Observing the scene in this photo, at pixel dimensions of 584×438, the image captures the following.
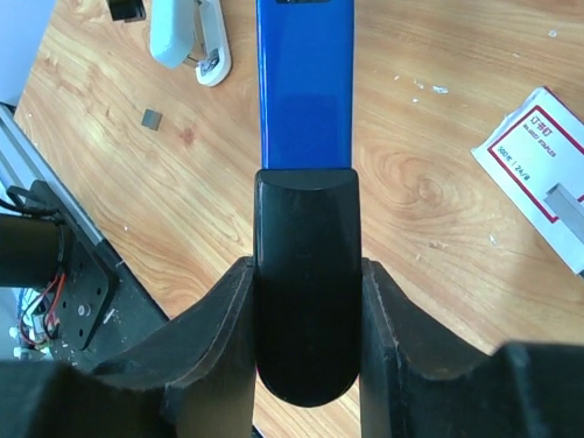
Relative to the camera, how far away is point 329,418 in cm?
25.7

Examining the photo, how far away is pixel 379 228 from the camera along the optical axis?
0.25 m

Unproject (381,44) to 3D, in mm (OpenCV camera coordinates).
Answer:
(49, -95, 269)

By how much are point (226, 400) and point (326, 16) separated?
0.09 metres

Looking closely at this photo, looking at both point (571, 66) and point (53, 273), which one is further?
point (53, 273)

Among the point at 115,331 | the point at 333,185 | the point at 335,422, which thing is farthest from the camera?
the point at 115,331

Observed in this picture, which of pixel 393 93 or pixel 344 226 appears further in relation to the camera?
pixel 393 93

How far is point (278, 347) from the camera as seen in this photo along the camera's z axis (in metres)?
0.13

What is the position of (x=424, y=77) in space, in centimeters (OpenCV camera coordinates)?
(6.7, -7.1, 24.9)

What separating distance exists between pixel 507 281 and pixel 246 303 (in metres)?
0.14

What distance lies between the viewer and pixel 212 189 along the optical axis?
13.59 inches

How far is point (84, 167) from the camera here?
47.5 centimetres

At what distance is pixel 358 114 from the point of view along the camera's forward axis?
0.27m

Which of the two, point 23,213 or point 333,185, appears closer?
point 333,185

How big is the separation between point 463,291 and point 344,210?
4.77 inches

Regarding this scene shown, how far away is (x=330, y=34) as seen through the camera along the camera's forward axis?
0.407 feet

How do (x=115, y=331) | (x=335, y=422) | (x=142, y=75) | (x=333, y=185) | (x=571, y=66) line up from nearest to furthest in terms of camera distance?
(x=333, y=185) < (x=571, y=66) < (x=335, y=422) < (x=115, y=331) < (x=142, y=75)

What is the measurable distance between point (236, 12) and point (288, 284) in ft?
0.95

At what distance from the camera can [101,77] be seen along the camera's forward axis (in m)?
0.48

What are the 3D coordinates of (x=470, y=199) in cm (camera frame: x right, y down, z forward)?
(8.1, -0.9, 22.4)

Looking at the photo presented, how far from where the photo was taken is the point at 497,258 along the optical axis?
0.21 m

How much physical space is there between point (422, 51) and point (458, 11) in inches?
0.99
